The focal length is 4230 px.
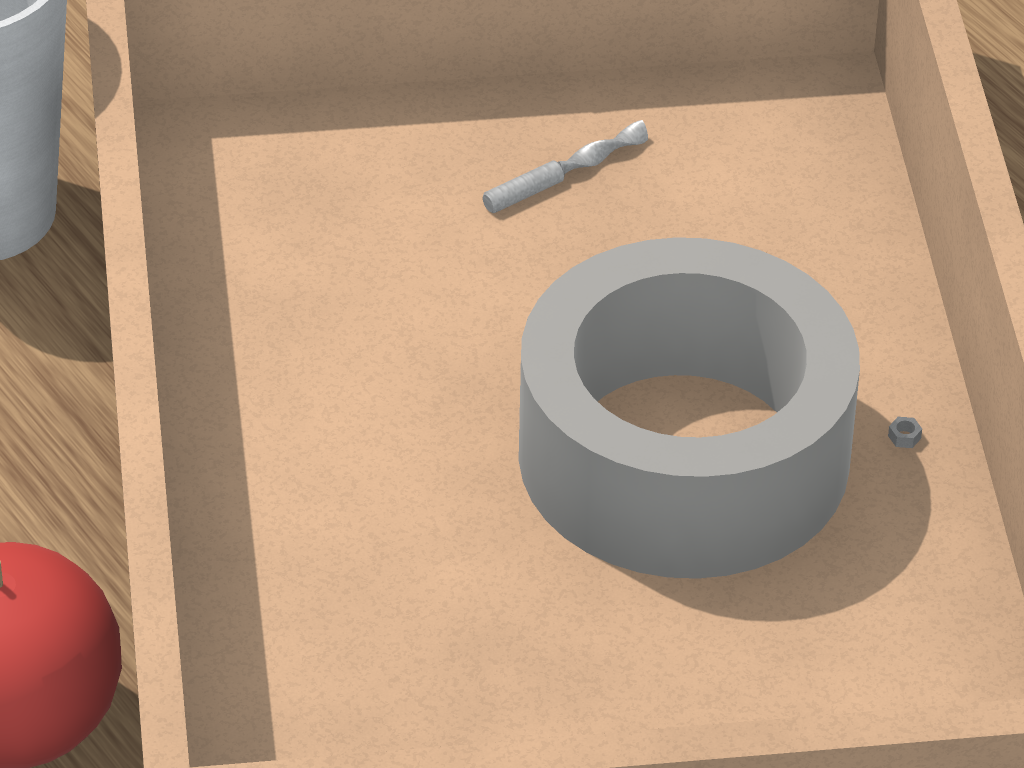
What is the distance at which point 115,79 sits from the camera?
4.702 ft

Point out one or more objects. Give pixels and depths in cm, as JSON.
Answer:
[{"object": "nut", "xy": [907, 427], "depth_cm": 142.1}]

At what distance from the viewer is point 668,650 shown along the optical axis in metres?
1.35

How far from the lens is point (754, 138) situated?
5.003 ft

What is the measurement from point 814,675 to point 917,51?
25.2cm

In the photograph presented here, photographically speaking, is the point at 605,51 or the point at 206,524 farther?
the point at 605,51

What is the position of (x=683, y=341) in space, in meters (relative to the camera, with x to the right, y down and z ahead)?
(0.058, -0.014, 1.428)

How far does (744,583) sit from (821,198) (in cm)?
18.8

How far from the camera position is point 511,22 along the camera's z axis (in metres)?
1.53

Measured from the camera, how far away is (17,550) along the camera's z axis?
1298 millimetres

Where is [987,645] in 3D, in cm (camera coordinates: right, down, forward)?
(15.2, 8.4, 135.5)

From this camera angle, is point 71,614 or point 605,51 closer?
point 71,614

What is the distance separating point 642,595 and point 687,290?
110 mm

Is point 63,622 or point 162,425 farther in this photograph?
point 162,425

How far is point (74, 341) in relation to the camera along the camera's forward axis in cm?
145.1

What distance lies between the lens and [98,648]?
1289mm

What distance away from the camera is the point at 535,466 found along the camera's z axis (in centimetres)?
138.2

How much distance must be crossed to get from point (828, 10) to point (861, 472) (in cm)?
21.4
